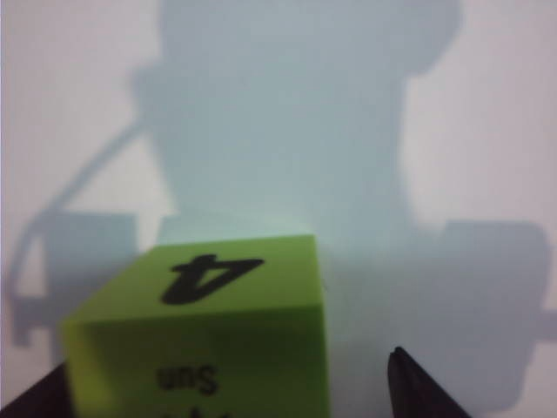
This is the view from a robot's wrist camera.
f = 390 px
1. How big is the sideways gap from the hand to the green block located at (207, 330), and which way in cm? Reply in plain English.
Approximately 0.5 centimeters left.
